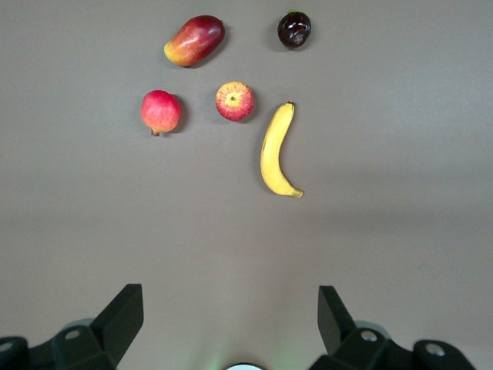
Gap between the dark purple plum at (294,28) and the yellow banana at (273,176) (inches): 4 in
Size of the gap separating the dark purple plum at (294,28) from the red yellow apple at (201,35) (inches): 4 in
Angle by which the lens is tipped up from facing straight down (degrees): 11 degrees
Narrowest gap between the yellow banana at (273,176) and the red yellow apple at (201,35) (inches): 6 in
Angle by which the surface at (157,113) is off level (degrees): 3 degrees
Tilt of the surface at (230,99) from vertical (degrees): 87 degrees
